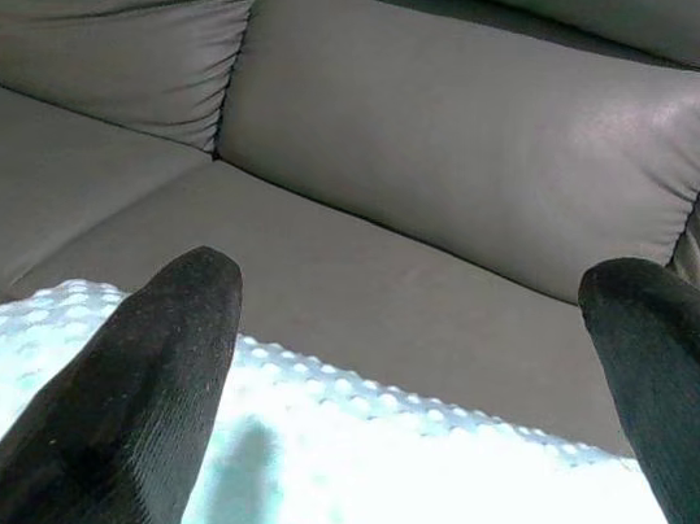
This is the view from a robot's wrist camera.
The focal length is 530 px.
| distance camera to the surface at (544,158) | 55.7 cm |
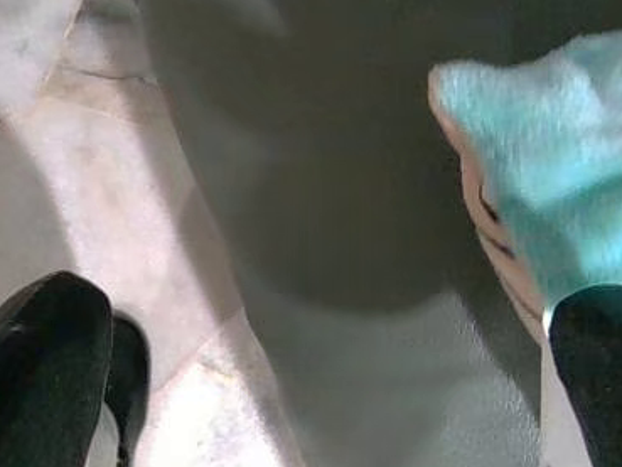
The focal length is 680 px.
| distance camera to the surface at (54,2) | 62.8 cm |
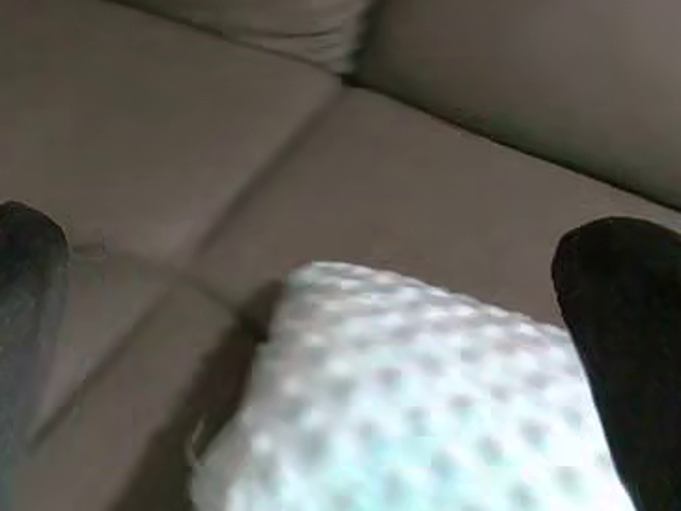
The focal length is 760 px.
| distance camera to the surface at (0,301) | 7.4 cm |
